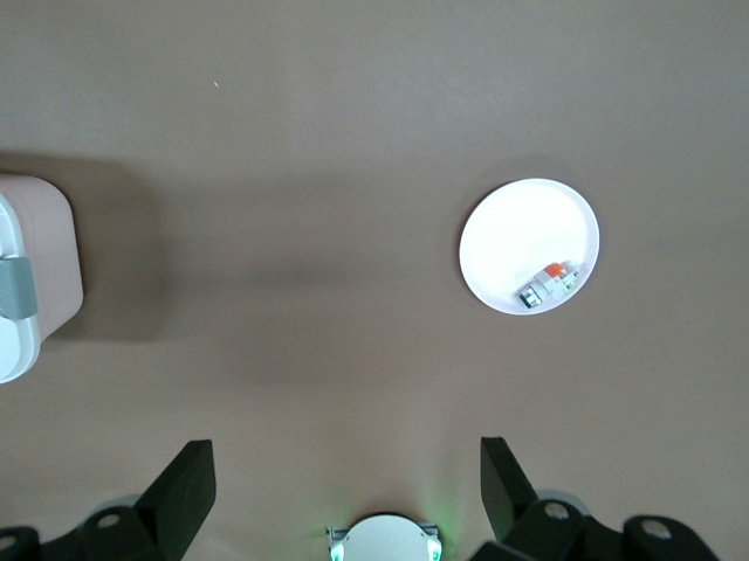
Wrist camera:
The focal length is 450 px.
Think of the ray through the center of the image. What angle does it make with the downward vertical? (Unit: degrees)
18 degrees.
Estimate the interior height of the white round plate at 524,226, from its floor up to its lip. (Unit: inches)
0.5 inches.
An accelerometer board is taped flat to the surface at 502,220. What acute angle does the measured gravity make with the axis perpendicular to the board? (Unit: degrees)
2 degrees.
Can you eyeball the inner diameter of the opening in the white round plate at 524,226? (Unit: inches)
6.8 inches.
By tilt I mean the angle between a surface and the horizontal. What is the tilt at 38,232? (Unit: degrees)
79 degrees.
